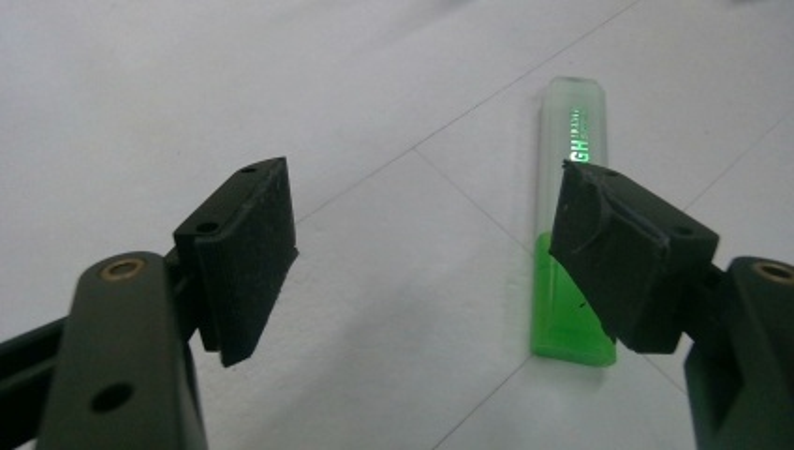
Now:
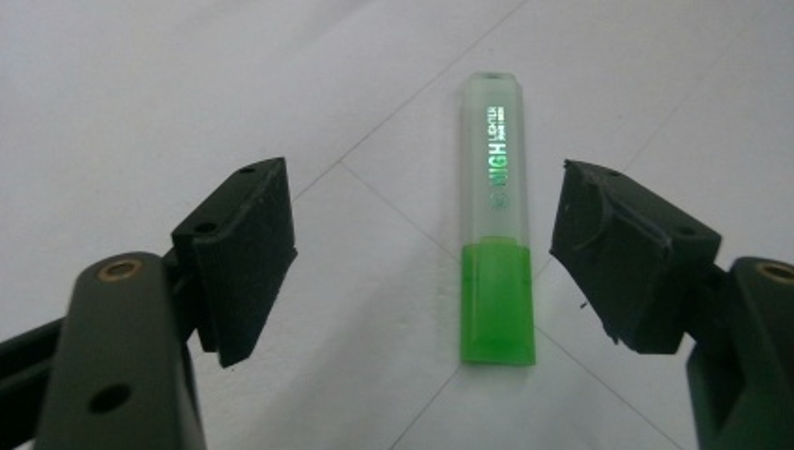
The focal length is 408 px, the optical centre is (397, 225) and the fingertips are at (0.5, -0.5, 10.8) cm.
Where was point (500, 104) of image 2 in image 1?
[583, 106]
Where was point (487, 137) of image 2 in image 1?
[569, 135]
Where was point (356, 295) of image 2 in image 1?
[421, 275]
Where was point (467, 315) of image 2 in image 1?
[541, 304]
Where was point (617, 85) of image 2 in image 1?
[703, 103]
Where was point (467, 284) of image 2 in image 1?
[541, 274]
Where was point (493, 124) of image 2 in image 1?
[575, 124]
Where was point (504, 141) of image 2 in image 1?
[586, 140]
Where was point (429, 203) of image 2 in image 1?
[503, 195]
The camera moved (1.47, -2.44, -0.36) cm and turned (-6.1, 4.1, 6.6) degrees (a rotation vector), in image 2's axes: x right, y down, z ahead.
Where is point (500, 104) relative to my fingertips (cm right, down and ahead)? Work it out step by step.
Same point in image 1: (583, 106)
Lens distortion: small
With the camera's turn undone = (583, 106) rotated by (6.1, -4.1, -6.6) degrees = (538, 42)
Disparity in y = 42 - 104 = -62 px
Pixels from centre = 42 - 225 = -183 px
Depth = (focal length * move down - pixels from centre * move ahead) / disparity = (408 * (-2.44) - (-183) * (-0.36)) / (-62) = (-995.52 - 65.88) / (-62) = -1061.4 / (-62) = 17.1 cm
Right of the camera = (x - centre x) * depth / focal length = (500 - 397) * 17.1 / 408 = 4.3 cm
Down from the camera = (y - centre y) * depth / focal length = (104 - 225) * 17.1 / 408 = -5.1 cm
From the fingertips = (right, down, depth) - fingertips = (4.3, -5.1, 17.1) - (0.5, -0.5, 10.8) = (3.8, -4.6, 6.3) cm
Would closing now pinch that exact spot? no
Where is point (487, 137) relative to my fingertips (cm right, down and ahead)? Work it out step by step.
Same point in image 1: (569, 135)
Lens distortion: small
With the camera's turn undone = (569, 135) rotated by (6.1, -4.1, -6.6) degrees = (527, 73)
Disparity in y = 73 - 137 = -64 px
Pixels from centre = 73 - 225 = -152 px
Depth = (focal length * move down - pixels from centre * move ahead) / disparity = (408 * (-2.44) - (-152) * (-0.36)) / (-64) = (-995.52 - 54.72) / (-64) = -1050.24 / (-64) = 16.4 cm
Right of the camera = (x - centre x) * depth / focal length = (487 - 397) * 16.4 / 408 = 3.6 cm
Down from the camera = (y - centre y) * depth / focal length = (137 - 225) * 16.4 / 408 = -3.5 cm
From the fingertips = (right, down, depth) - fingertips = (3.6, -3.5, 16.4) - (0.5, -0.5, 10.8) = (3.1, -3.0, 5.6) cm
Would closing now pinch that exact spot? no
